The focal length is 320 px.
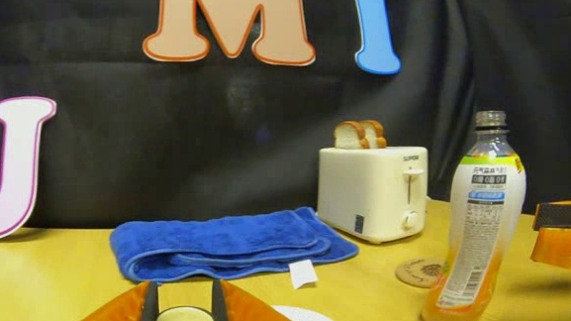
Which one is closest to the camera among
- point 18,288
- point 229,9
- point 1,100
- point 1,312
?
point 1,312

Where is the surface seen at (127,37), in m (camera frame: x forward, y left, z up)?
(0.523, 0.300, 0.281)

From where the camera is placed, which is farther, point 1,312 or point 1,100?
point 1,100

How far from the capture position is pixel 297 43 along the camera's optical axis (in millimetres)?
690

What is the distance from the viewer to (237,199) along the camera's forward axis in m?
0.659

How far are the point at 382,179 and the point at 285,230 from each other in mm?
175

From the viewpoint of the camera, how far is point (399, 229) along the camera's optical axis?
489 millimetres

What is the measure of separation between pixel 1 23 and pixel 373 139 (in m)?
0.805

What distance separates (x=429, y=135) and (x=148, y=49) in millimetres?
868

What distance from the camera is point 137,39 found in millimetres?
532

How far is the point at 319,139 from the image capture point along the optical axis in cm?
74.0

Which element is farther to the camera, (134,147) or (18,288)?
(134,147)

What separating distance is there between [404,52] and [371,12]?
0.175 m

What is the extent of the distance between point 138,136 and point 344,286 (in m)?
0.469

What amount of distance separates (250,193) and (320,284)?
34.8 centimetres

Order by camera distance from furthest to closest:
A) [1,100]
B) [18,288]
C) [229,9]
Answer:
[229,9] > [1,100] > [18,288]

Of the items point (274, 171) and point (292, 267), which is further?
point (274, 171)

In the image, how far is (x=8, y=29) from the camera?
401 mm

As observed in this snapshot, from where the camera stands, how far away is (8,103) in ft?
1.435

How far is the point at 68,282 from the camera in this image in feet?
0.963

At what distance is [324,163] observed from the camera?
0.649m

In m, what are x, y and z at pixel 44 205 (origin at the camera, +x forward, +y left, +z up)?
(0.481, 0.462, -0.112)

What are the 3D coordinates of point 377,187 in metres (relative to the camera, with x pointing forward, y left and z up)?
(0.490, -0.148, -0.049)
